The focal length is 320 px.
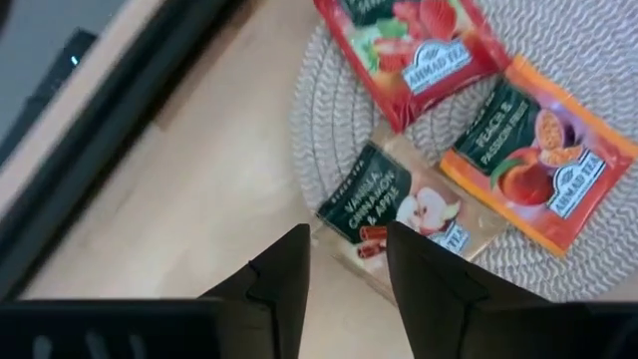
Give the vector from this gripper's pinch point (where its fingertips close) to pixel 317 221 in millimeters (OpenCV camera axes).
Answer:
(-12, -1, 37)

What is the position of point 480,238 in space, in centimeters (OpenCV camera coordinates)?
(7.4, 2.6, 14.8)

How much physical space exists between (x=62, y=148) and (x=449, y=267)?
0.538ft

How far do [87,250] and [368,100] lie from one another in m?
0.156

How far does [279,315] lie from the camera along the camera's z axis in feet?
0.204

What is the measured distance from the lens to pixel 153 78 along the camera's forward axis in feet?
0.480

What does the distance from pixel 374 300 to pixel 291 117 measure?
9.7 centimetres

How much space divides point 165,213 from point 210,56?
8.0 cm

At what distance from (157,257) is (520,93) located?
18.9 centimetres

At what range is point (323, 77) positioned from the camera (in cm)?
14.8

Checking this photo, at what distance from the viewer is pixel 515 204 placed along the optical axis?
14.6 cm

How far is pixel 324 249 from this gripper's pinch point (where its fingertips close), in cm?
4.9

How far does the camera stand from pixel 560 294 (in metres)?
0.153

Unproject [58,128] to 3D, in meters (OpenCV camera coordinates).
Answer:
(-0.117, -0.024, 0.142)

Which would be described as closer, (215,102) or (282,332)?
(282,332)

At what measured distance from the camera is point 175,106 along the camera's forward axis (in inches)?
6.15

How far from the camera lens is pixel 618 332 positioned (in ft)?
0.117

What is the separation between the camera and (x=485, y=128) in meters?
0.145

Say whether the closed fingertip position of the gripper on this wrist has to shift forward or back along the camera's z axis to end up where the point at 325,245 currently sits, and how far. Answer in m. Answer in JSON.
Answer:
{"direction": "forward", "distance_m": 0.037}

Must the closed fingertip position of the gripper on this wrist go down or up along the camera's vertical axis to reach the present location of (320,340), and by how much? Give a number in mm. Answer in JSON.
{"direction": "down", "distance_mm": 60}

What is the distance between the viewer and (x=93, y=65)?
14.1 centimetres

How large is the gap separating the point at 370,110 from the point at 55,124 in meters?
0.141

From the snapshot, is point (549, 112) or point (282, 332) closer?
point (282, 332)

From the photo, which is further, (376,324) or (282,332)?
(376,324)

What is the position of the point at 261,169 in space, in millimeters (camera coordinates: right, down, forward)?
(-29, -7, 157)
